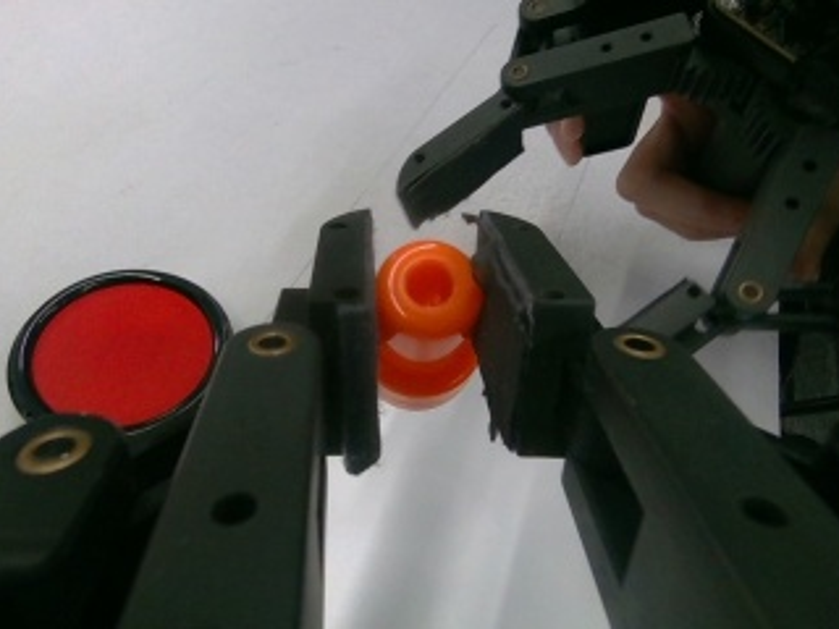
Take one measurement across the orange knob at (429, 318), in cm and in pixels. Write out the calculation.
True size ~ 3.2 cm
Opposite edges: (429, 242), (429, 407)
Apparent size = 407 - 242 = 165 px
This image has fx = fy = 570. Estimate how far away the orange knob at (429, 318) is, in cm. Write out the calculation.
Depth = focal length * true size / apparent size = 570 * 3.2 / 165 = 11.1 cm
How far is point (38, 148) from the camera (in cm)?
25.0
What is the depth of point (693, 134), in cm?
19.9
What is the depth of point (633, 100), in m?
0.16
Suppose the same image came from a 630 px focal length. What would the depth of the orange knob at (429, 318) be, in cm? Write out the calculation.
Depth = focal length * true size / apparent size = 630 * 3.2 / 165 = 12.2 cm
